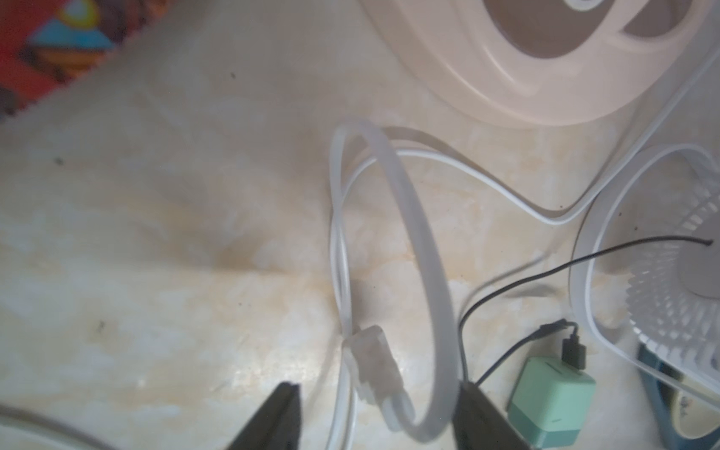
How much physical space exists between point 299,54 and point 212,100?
34 millimetres

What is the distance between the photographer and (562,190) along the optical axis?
161 millimetres

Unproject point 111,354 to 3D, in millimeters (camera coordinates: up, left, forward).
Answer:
(-45, 92, 107)

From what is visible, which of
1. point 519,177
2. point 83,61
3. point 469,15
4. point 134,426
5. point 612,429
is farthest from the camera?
point 612,429

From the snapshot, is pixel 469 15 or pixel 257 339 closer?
pixel 469 15

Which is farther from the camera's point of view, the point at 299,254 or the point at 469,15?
the point at 299,254

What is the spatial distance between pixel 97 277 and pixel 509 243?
0.184m

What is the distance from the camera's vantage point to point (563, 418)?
185 millimetres

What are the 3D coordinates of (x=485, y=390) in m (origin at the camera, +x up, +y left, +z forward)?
(-0.099, -0.081, 0.185)

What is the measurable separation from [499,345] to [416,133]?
13.6 centimetres

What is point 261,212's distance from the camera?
112mm

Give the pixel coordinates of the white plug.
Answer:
(374,356)

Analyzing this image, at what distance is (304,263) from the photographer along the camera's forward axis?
0.403 ft

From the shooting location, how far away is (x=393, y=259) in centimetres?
13.7

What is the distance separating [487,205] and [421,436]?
0.348 feet

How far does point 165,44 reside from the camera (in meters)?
0.089

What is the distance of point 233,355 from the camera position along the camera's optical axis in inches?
4.85

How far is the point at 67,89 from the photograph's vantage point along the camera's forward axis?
85mm
